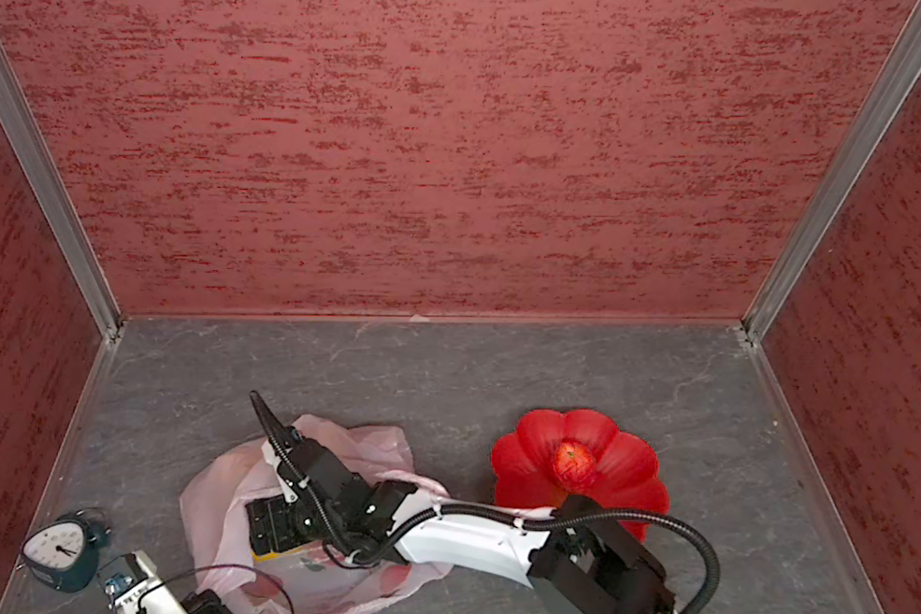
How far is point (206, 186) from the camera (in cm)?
105.1
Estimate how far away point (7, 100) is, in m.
0.928
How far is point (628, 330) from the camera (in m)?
1.239
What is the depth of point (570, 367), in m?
1.182
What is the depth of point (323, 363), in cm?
118.6
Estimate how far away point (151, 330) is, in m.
1.230
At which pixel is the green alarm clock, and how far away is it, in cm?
(62, 552), 90.3 cm
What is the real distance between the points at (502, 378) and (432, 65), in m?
0.507
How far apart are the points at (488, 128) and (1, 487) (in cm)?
85.7
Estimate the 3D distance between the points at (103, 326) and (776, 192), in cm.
117.7
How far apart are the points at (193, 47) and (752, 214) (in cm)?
88.7
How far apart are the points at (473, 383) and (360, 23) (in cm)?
57.3
